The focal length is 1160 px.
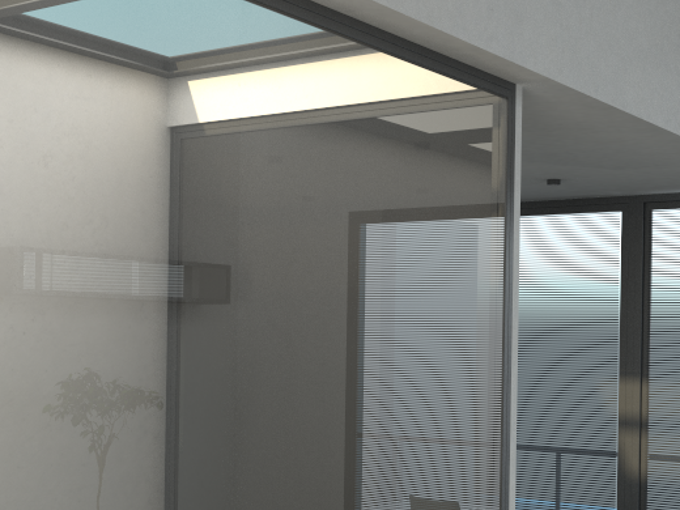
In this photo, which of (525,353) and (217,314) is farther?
(525,353)

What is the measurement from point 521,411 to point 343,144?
4.84 m

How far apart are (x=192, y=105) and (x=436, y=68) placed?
3.93 feet

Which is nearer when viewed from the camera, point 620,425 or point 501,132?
point 501,132

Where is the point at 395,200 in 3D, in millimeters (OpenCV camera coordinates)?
(177, -171, 3697)

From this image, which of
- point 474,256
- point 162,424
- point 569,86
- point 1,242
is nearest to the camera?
point 1,242

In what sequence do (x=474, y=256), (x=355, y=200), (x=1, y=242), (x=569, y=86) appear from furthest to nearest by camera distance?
(x=569, y=86), (x=474, y=256), (x=355, y=200), (x=1, y=242)

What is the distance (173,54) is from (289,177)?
0.53m

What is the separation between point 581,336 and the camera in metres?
7.72

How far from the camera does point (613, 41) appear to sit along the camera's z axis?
4.75 meters

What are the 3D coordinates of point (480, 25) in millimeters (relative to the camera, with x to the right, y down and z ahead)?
(462, -750, 3852)

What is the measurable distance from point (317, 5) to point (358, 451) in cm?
132

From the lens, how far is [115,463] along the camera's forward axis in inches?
106

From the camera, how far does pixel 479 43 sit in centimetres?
384

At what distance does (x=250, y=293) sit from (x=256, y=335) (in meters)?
0.12

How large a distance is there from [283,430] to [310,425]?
13 centimetres

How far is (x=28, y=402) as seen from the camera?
251 centimetres

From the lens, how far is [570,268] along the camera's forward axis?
7802mm

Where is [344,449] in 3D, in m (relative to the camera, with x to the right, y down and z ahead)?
(0.01, 0.58, 3.44)

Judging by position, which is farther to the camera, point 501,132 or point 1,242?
point 501,132

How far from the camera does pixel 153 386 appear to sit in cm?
281

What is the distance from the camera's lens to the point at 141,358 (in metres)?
2.78

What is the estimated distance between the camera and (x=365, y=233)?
3558 millimetres
